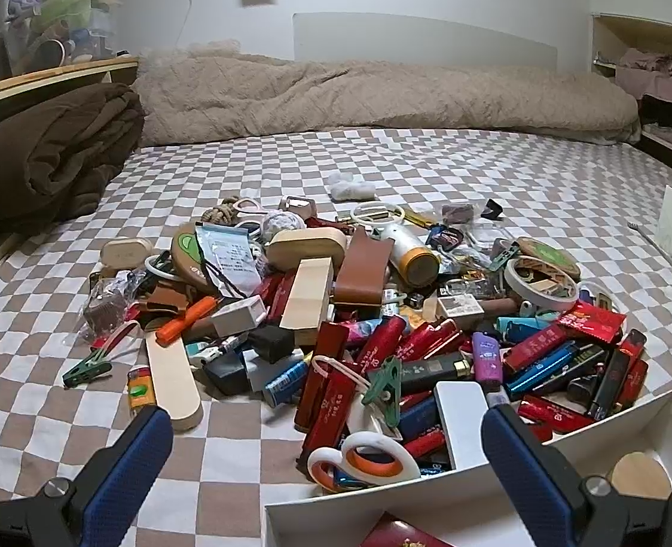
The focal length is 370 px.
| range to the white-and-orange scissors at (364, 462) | 19.1 centimeters |
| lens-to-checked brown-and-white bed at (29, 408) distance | 22.2 centimeters |
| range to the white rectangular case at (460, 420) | 23.1 centimeters |
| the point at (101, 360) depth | 27.7 centimeters |
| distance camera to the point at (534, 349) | 28.5 centimeters |
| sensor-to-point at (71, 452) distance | 19.7 centimeters |
